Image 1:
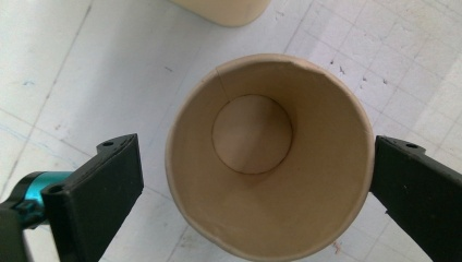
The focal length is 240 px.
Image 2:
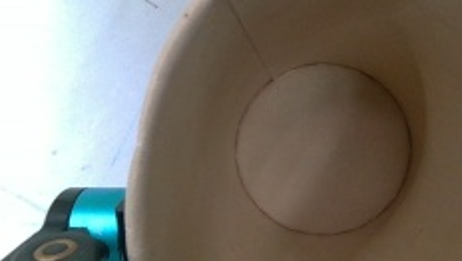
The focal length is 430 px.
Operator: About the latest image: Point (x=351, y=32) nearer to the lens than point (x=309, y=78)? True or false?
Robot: true
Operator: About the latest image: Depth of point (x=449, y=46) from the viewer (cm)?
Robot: Approximately 6 cm.
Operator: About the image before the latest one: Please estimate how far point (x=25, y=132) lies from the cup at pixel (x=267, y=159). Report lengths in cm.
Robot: Roughly 17 cm in a straight line.
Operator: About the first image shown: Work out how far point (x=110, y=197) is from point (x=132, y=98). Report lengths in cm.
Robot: Approximately 10 cm.
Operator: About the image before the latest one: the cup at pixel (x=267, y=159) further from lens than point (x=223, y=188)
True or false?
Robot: true
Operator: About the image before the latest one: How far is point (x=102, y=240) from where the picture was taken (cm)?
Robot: Approximately 7 cm.
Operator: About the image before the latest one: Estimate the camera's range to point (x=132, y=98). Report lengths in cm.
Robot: It's roughly 16 cm from the lens.
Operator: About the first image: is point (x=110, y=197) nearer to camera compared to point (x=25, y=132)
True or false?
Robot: true
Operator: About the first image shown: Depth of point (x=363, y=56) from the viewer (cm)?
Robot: Close to 16 cm.
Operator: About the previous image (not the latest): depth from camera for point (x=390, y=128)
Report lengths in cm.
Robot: About 16 cm from the camera.
